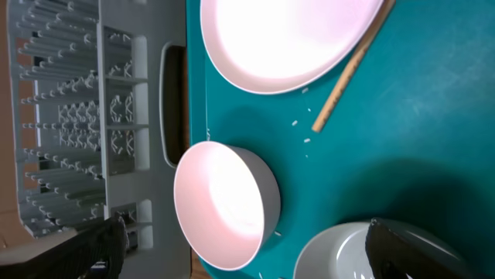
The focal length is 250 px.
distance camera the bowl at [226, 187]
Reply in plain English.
It's 28.3 cm away.
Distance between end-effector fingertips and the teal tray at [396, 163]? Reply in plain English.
The gap is 13.9 cm.
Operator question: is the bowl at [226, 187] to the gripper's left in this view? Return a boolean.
true
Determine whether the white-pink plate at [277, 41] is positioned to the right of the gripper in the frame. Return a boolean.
true
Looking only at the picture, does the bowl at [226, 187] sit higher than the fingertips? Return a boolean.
True.
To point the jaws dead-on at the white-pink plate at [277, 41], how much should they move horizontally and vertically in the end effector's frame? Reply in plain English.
Shift 2.9 cm to the right and 5.6 cm up.
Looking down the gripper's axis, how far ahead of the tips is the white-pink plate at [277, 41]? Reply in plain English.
About 17.9 cm, forward only.
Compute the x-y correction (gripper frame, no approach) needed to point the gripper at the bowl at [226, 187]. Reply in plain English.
Aligning the claw with the bowl at [226, 187] in gripper coordinates takes 2.3 cm to the left and 9.6 cm down.
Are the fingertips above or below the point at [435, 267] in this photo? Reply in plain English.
In the photo, the fingertips are above the point at [435, 267].
